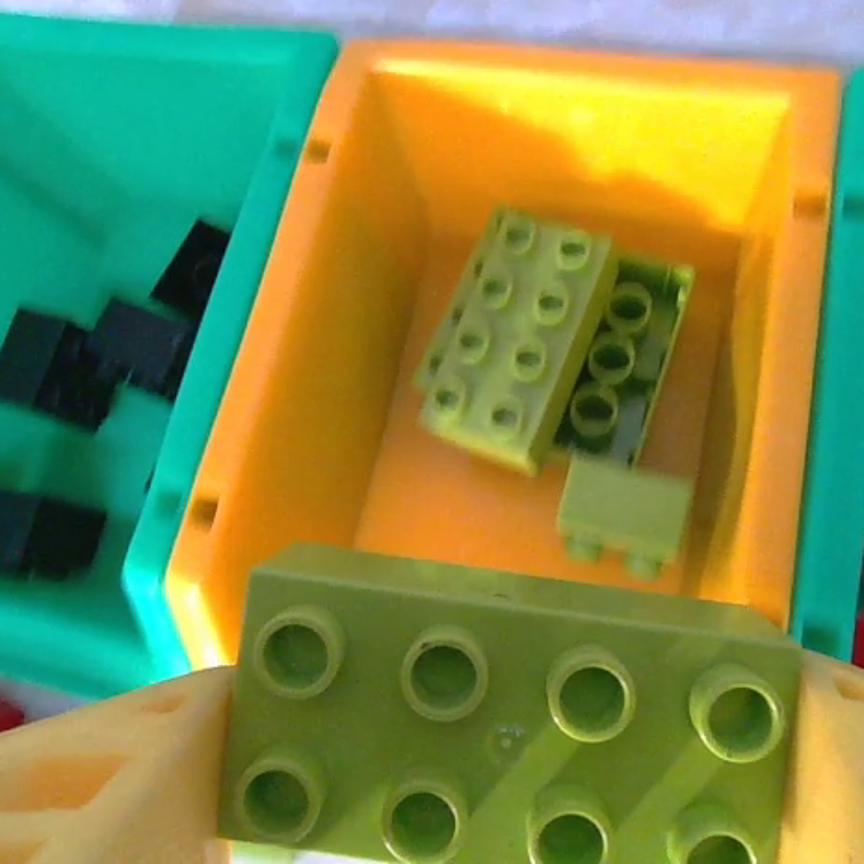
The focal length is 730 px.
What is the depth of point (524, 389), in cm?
18.7
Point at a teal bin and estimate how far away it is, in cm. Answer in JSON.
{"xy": [62, 149], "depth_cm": 23.6}
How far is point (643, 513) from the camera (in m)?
0.184
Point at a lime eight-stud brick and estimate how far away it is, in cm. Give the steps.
Pixel: (433, 710)
Opposite edges: (234, 687), (786, 765)
Span in pixels = √((786 − 234)² + (765 − 687)²) = 557 px
Real span ≈ 6.0 cm
Depth = focal length × real span ÷ span in pixels = 730 × 6.0 ÷ 557 = 7.9 cm
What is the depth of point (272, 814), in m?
0.079
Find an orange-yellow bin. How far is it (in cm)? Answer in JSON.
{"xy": [697, 158], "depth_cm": 18.5}
